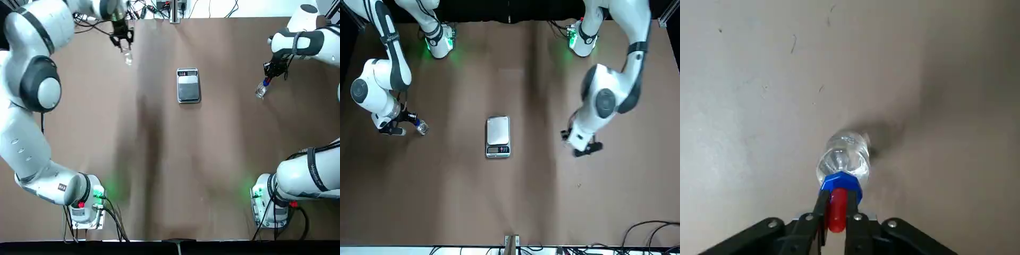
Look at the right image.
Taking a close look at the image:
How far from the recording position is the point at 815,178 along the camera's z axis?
0.921 feet

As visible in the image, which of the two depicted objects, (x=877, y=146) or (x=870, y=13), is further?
(x=877, y=146)

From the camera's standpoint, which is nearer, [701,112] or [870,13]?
[870,13]

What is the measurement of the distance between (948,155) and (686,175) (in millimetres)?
358

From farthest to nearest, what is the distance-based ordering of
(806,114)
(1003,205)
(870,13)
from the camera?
1. (1003,205)
2. (806,114)
3. (870,13)

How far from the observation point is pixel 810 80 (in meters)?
0.248

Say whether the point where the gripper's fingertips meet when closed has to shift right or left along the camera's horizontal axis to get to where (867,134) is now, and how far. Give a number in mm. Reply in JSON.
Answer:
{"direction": "right", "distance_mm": 30}

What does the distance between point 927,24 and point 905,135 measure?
0.432 ft

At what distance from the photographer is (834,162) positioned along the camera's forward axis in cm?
20.7

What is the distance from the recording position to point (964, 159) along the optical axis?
27.1 centimetres

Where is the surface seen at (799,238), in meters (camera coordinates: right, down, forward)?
(-0.021, 0.046, 0.085)

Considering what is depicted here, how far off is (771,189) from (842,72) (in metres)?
0.187

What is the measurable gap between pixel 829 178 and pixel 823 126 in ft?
0.343

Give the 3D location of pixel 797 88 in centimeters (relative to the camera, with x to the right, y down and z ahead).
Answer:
(-6.4, -4.8, 25.0)

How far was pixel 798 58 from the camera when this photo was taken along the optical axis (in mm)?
241

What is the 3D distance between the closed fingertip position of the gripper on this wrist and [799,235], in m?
0.069

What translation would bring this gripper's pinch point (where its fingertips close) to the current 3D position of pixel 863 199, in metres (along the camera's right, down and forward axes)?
(0.027, 0.045, 0.132)

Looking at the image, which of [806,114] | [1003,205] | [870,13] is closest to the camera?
[870,13]

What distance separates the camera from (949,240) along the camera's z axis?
0.997 feet

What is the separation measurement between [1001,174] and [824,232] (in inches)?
10.53

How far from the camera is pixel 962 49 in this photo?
236mm

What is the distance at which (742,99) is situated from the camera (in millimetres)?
254

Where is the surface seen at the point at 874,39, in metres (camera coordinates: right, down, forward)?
(0.027, -0.102, 0.235)

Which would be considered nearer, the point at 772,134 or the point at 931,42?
the point at 931,42

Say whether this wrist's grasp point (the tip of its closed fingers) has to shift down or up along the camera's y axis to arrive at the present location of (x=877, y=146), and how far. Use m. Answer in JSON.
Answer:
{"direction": "up", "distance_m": 0.031}

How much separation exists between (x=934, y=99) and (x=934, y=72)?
32mm

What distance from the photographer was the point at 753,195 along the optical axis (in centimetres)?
28.9
